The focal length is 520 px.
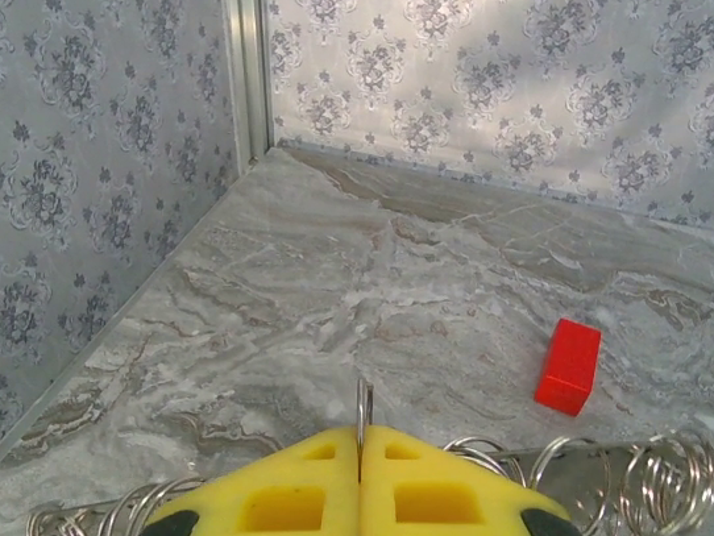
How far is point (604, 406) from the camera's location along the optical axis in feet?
1.181

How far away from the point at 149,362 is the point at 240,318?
0.243 ft

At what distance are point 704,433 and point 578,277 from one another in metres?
0.158

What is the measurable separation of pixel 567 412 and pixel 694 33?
14.14 inches

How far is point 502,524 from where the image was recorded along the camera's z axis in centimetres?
6.1

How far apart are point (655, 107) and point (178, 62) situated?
1.501 feet

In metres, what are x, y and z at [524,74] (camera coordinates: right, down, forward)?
(0.168, -0.194, 0.516)

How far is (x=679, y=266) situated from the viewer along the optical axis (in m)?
0.480

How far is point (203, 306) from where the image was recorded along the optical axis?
411 millimetres

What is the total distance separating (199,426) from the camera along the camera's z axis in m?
0.332

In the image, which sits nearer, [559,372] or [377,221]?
[559,372]

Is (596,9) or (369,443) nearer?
(369,443)

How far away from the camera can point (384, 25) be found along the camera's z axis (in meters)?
0.526

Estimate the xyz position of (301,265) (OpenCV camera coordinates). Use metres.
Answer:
(-0.049, -0.002, 0.456)

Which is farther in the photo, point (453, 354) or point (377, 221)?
point (377, 221)

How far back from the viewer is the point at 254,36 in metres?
0.550

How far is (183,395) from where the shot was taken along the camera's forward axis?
34.8cm
